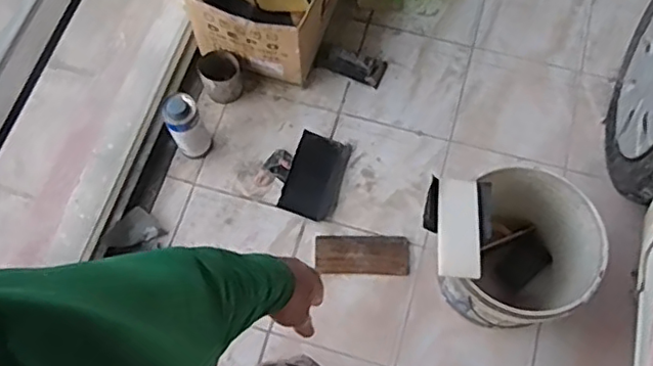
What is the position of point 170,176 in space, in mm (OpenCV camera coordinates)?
(-421, -18, 1669)

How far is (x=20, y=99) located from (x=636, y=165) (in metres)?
1.284

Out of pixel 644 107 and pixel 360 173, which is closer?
pixel 644 107

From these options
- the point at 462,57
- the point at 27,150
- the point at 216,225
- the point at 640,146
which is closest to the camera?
the point at 640,146

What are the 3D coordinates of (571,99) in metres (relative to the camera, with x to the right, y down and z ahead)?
(0.699, -0.238, 1.762)

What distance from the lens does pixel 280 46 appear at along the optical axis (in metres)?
1.563

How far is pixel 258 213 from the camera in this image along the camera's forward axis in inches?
64.29

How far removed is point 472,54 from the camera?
1799mm

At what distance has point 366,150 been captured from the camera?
1.688m

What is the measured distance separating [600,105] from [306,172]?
33.65 inches

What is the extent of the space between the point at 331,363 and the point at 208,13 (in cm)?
91.5

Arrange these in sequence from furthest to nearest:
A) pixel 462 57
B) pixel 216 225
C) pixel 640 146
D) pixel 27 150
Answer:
pixel 27 150 → pixel 462 57 → pixel 216 225 → pixel 640 146

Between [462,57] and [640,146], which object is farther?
[462,57]

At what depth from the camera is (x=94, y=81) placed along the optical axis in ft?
7.539

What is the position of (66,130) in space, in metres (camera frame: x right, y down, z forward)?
(-0.979, -0.198, 2.323)

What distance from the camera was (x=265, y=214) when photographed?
1.633 m

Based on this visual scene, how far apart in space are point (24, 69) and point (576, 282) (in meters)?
1.119

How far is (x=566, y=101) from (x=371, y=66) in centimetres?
56.5

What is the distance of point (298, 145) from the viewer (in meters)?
1.691

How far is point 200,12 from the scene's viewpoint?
155.1cm

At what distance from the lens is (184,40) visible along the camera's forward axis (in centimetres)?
171.4

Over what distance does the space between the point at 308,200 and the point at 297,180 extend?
2.71 inches

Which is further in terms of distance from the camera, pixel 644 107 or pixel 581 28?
pixel 581 28
